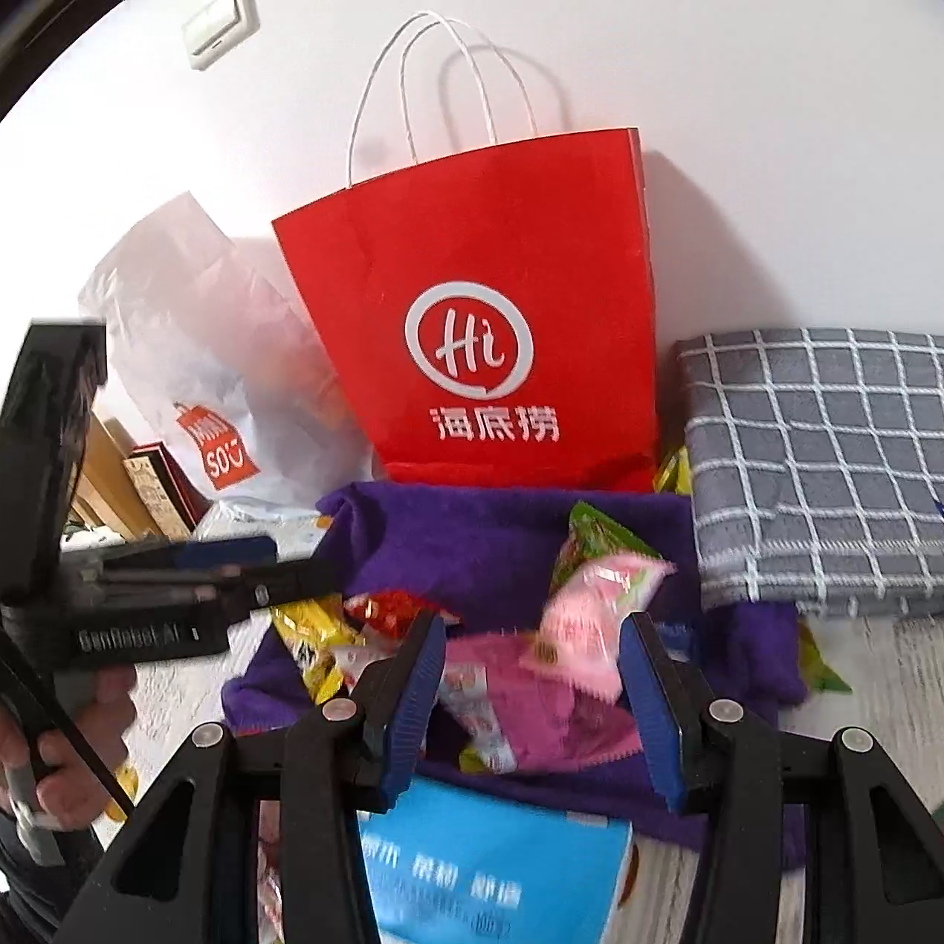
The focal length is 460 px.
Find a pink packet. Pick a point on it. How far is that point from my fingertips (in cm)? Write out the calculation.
Where the fingertips would meet: pixel (536, 631), depth ≈ 12.9 cm
Pink packet: pixel (574, 649), depth ≈ 19.0 cm
Forward = object depth - fingertip depth = 19.0 - 12.9 = 6.1 cm
Right of the fingertips ≈ 1.7 cm
Down from the fingertips ≈ 2.5 cm
Distance = √(forward² + right² + down²) = √(6.1² + 1.7² + 2.5²) = 6.8 cm
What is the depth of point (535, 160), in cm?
18.2
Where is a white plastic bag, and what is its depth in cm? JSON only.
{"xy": [227, 374], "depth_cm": 28.7}
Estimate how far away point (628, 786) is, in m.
0.211
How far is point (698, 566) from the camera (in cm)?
26.3
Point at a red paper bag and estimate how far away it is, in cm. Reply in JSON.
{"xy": [476, 293], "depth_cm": 24.4}
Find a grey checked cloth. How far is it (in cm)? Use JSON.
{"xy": [867, 471], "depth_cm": 26.2}
